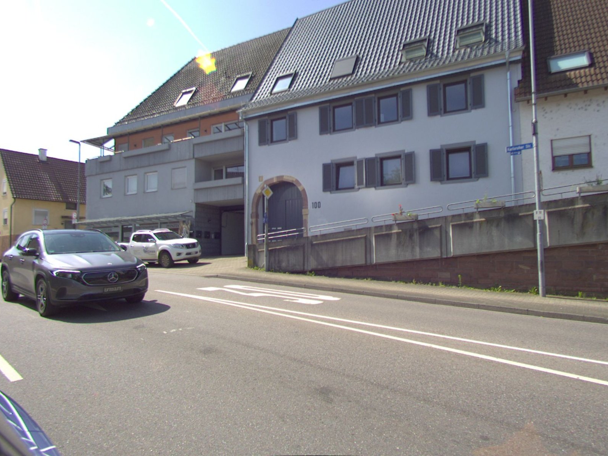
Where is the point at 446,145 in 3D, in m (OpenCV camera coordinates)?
(5.93, -3.33, 15.58)

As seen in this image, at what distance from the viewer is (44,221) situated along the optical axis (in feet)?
107

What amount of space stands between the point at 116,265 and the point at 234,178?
60.6 ft

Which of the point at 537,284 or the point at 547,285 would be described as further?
the point at 537,284

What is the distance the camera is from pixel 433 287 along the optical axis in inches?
450

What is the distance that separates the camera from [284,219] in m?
20.0

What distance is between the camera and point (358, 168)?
1746 cm

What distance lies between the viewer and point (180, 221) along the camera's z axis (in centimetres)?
2307

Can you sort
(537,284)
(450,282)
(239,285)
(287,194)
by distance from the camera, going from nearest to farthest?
(537,284), (450,282), (239,285), (287,194)

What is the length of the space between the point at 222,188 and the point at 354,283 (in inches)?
466

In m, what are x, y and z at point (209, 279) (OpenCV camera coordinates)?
(-3.42, 1.83, 13.97)

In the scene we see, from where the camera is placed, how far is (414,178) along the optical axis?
16024 millimetres

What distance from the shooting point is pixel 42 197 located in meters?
35.8

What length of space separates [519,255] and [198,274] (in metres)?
11.4

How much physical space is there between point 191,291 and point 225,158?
13310 millimetres

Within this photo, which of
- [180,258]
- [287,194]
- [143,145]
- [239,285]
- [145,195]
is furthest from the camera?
[143,145]

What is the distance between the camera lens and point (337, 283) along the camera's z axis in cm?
1215

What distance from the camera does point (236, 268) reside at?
1624 centimetres

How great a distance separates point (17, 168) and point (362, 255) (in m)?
37.8

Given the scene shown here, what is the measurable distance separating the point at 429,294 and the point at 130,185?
2210 centimetres

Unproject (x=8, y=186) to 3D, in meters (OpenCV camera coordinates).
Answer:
(-25.65, -3.53, 33.98)

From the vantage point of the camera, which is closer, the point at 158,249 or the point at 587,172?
the point at 587,172

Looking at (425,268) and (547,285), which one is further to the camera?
(425,268)
